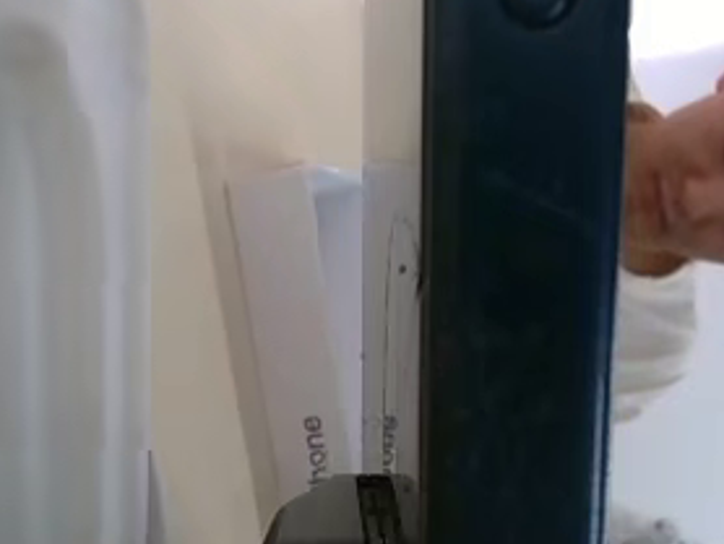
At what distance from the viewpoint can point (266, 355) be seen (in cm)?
33.5

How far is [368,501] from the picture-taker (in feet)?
0.259

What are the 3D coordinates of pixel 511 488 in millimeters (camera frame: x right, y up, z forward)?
(8, -12, 56)

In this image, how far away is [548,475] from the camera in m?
0.056

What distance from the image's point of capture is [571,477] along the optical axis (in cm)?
5.7

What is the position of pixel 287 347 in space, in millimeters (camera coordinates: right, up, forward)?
(-24, -25, 335)

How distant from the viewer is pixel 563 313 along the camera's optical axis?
5.7cm

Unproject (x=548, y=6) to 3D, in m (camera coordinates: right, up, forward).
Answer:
(0.010, 0.014, 0.059)

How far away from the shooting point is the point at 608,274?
58 mm

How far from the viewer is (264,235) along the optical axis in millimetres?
332

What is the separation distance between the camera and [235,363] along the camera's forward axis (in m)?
0.317

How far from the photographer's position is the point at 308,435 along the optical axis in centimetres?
33.9
